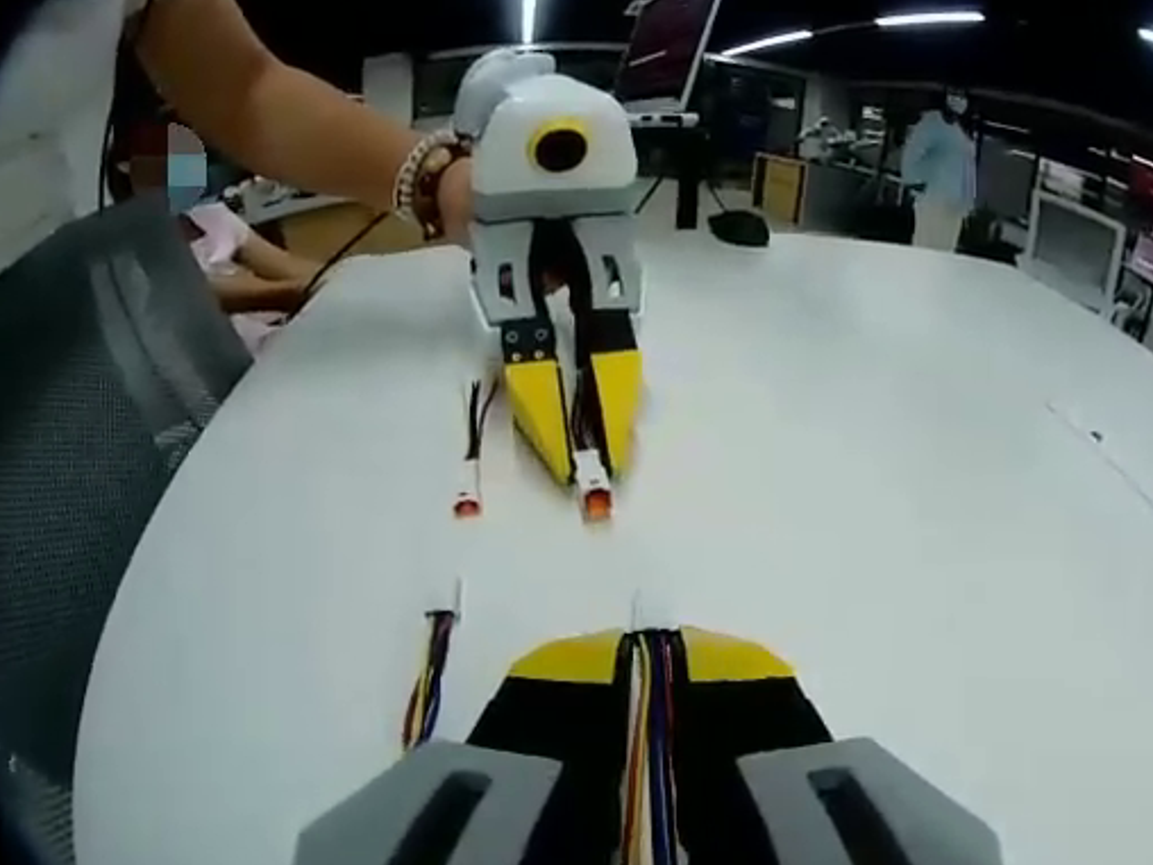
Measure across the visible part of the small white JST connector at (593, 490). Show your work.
True size ≈ 2.8 cm
Endpoints: (584, 449), (600, 518)
Size in the image = √((600 − 584)² + (518 − 449)²) = 71 px
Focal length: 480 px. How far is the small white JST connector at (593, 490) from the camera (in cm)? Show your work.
Depth = focal length × true size ÷ size in the image = 480 × 2.8 ÷ 71 = 18.9 cm
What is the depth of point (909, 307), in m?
0.405
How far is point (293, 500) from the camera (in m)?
0.169
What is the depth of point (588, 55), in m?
4.407
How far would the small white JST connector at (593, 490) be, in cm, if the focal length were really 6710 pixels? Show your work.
Depth = focal length × true size ÷ size in the image = 6710 × 2.8 ÷ 71 = 264.6 cm
